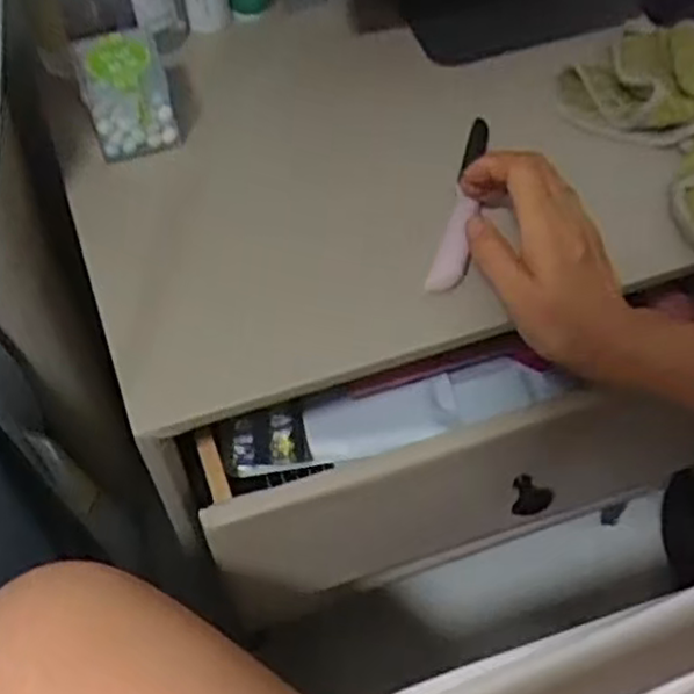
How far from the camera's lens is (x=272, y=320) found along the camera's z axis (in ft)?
3.172

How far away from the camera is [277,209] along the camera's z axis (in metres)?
0.873

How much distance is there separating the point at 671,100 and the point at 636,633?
34.9 cm

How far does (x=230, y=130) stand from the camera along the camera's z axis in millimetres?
782

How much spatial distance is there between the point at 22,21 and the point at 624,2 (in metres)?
0.523

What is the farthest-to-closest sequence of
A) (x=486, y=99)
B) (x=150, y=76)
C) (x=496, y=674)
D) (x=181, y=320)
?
(x=181, y=320)
(x=486, y=99)
(x=150, y=76)
(x=496, y=674)

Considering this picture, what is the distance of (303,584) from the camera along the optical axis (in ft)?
1.830

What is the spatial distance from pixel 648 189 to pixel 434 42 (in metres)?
0.254

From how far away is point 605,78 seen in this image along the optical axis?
2.071ft

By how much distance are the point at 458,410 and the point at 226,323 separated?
42.7 centimetres

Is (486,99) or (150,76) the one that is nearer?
(150,76)

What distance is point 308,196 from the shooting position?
2.833 feet

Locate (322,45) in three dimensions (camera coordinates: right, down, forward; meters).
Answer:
(-0.021, -0.235, 0.721)

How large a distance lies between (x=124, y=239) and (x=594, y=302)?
1.763ft

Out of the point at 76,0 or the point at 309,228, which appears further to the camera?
the point at 309,228

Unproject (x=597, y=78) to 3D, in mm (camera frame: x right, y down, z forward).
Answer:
(173, -182, 629)

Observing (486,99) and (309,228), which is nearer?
(486,99)

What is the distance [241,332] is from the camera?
38.12 inches

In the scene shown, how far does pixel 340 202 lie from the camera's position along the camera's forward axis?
34.07 inches

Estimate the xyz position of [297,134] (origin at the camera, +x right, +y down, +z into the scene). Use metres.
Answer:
(-0.045, -0.186, 0.796)

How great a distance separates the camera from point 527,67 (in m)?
0.649

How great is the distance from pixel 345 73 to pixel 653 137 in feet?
0.868

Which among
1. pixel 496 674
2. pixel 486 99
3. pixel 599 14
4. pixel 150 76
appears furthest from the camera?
pixel 599 14
